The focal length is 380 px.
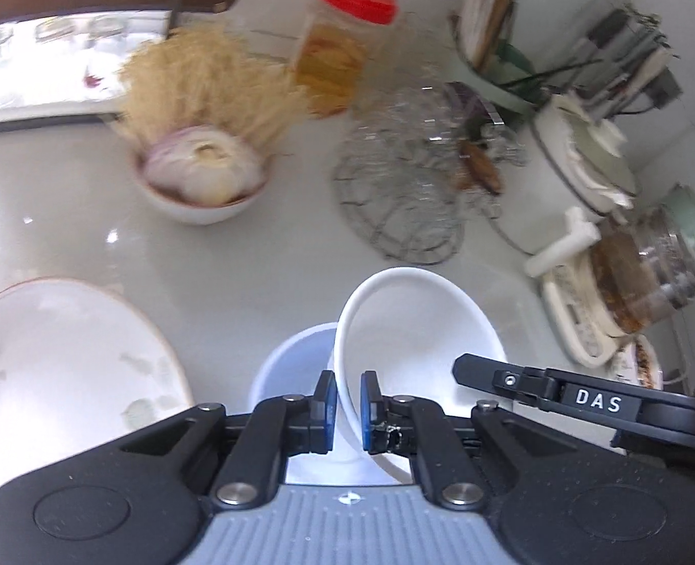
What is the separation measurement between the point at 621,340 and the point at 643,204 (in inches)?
24.65

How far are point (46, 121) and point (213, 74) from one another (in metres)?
0.206

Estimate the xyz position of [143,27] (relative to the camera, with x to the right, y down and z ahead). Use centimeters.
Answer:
(-21.0, -26.4, 28.7)

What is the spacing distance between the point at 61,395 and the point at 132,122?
0.204m

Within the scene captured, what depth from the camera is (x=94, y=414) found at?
0.209 meters

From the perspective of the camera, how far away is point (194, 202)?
0.253 m

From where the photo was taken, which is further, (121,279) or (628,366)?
(628,366)

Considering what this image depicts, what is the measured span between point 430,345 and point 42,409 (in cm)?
26.3

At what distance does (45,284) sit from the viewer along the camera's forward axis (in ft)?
0.622

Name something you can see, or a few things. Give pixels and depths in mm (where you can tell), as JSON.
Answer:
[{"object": "floral plate", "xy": [46, 359], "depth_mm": 205}, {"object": "pale blue bowl", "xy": [291, 359]}, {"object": "white bowl", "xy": [418, 328], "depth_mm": 206}]

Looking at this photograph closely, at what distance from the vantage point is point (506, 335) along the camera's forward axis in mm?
422

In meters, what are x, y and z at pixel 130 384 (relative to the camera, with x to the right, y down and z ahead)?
(-0.147, 0.068, 0.223)

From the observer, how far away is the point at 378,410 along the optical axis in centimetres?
11.1

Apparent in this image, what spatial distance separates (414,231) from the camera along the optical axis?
41.0cm

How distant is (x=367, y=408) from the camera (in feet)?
0.376

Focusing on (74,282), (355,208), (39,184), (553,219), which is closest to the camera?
(74,282)

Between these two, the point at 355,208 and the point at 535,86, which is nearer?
the point at 355,208

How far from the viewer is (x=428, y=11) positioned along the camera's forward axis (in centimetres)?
41.0
